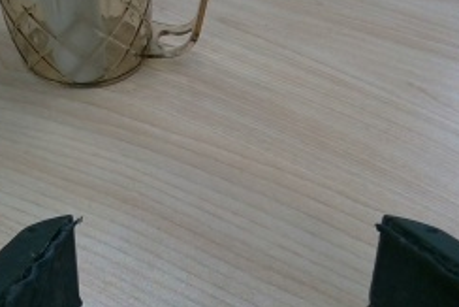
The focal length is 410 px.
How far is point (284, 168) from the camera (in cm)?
18.2
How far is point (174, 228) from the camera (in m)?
0.160
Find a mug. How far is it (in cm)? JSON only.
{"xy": [85, 32], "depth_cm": 18.4}
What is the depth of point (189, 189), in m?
0.172
